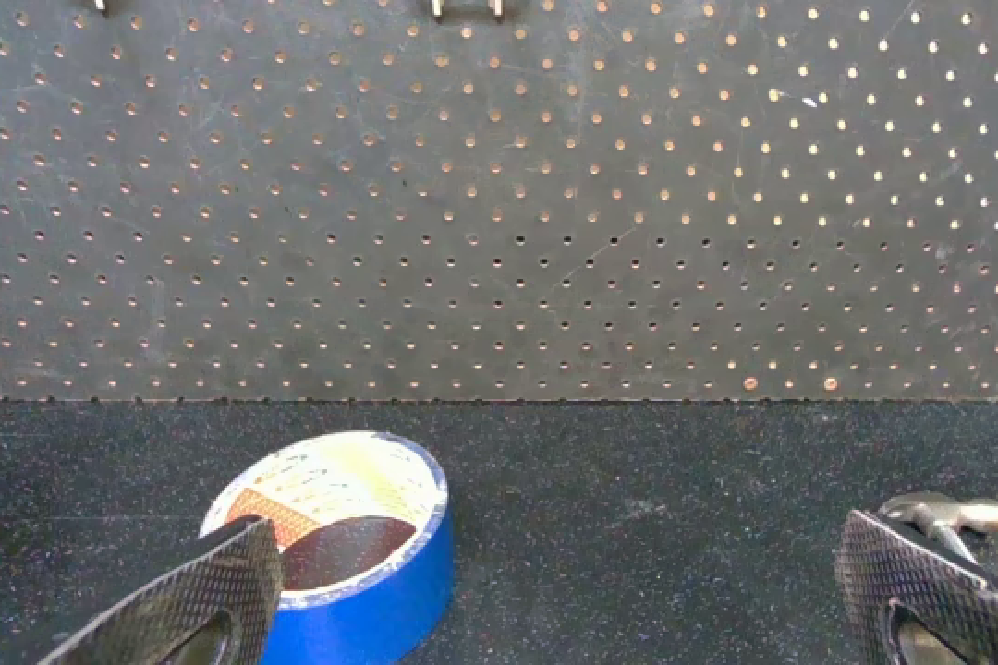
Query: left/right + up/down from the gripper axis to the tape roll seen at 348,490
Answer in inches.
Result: Go 4.0 in left and 4.8 in down.
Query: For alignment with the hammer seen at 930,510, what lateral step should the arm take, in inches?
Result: Something like 6.8 in right.
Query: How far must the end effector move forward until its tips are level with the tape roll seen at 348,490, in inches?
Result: Estimated 5.5 in.
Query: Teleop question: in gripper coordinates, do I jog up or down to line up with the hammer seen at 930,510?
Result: Move the gripper down.
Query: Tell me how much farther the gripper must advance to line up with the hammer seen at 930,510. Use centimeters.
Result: About 14.3 cm, forward only.
